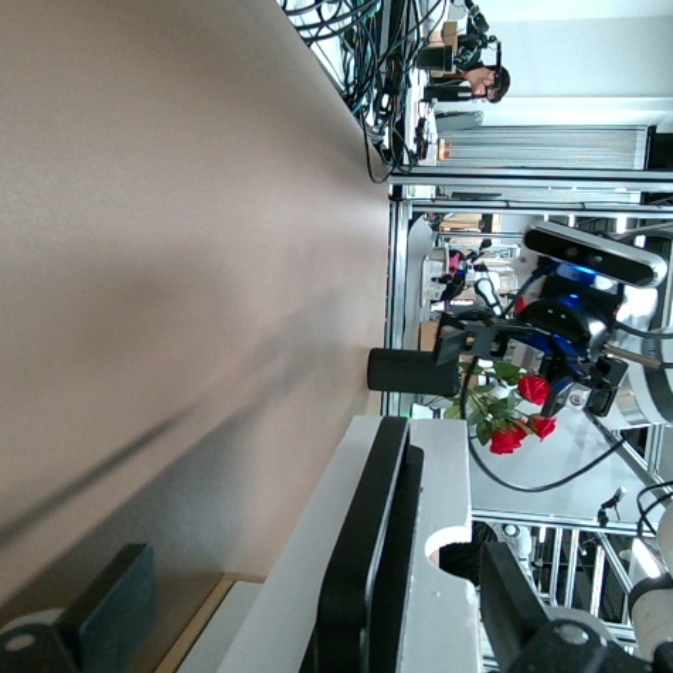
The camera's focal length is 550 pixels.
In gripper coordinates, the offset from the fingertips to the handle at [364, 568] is 1.3 cm to the right, 0.2 cm down and 0.5 cm back.
